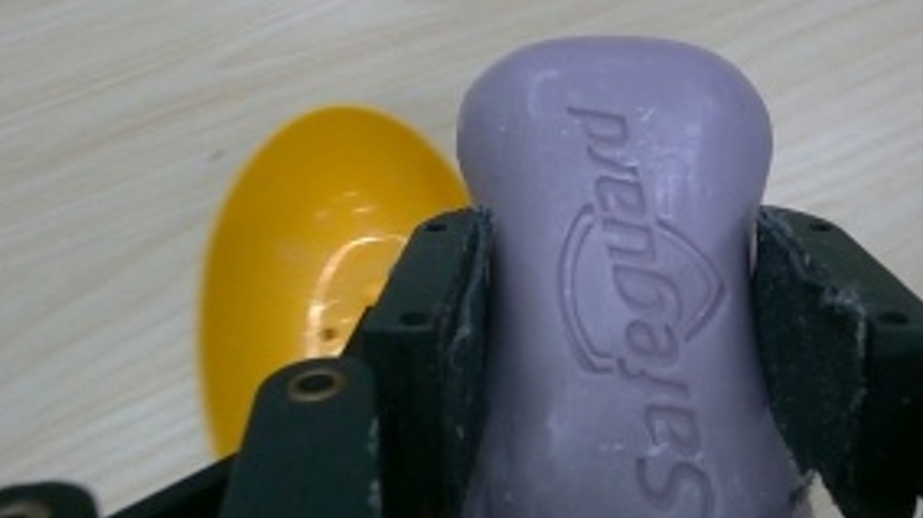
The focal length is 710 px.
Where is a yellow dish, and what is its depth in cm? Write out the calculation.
Location: (347, 180)
Edge pixels: (199, 369), (403, 128)
Span in the image = sqrt((403 - 199)^2 + (369 - 128)^2) = 316 px
Real span: about 10.0 cm
Distance from the camera = focal length * real span / span in the image = 710 * 10.0 / 316 = 22.5 cm
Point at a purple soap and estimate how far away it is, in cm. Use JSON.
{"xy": [637, 503], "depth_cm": 7.4}
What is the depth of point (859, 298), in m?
0.073
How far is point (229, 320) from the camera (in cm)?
22.2
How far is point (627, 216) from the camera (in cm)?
9.2
